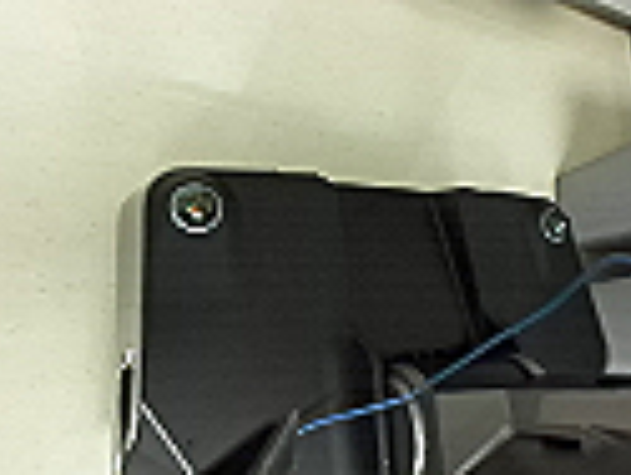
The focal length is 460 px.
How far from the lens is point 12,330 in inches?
26.71

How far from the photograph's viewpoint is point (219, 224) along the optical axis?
1.682 ft

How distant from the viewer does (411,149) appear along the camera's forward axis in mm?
1003

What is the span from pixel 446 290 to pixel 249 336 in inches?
11.53

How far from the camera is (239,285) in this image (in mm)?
500

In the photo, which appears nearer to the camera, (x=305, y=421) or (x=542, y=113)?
(x=305, y=421)

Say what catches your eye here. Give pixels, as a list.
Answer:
- thin blue cable [502,341]

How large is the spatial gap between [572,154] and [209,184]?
3.527ft

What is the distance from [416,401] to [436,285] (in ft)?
0.77

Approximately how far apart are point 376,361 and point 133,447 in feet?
0.79

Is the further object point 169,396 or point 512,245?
point 512,245

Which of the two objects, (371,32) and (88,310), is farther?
(371,32)

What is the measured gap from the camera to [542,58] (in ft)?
4.06

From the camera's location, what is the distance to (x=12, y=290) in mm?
690

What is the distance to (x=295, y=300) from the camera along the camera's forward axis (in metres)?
0.51

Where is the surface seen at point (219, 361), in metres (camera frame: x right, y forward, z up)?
(-0.095, 0.470, -0.124)

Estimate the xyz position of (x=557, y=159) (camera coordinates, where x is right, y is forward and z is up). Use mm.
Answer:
(646, 1167, 209)

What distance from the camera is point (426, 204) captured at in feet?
2.25
